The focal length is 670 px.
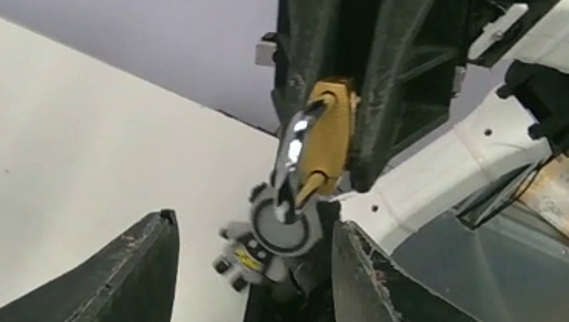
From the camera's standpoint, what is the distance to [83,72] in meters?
0.821

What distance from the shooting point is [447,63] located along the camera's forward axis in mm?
227

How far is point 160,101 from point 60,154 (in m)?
0.163

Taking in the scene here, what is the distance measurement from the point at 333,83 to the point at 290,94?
0.021 m

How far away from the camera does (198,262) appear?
712mm

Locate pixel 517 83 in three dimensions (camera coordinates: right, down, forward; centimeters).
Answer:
(19.7, -6.6, 56.4)

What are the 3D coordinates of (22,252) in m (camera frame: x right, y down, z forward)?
(-0.252, 0.087, 0.633)

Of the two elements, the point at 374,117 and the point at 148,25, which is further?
the point at 148,25

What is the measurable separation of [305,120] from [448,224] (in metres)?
0.808

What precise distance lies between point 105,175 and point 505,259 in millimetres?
569

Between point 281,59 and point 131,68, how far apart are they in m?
0.702

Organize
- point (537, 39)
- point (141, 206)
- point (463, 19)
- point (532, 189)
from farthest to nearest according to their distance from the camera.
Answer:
point (532, 189) > point (141, 206) > point (537, 39) > point (463, 19)

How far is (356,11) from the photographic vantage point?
22.1 cm

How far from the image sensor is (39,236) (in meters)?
0.650

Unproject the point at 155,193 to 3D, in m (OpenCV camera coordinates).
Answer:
(-0.146, 0.037, 0.749)

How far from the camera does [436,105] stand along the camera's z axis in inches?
9.15

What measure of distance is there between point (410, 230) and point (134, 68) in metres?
0.478

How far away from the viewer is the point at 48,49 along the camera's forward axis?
82.0 cm

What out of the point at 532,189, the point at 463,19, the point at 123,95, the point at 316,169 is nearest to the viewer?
the point at 316,169

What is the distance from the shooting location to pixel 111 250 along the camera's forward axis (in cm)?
12.0

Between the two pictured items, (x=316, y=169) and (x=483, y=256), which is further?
(x=483, y=256)

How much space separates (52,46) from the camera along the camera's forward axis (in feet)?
2.711

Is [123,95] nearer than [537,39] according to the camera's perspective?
No
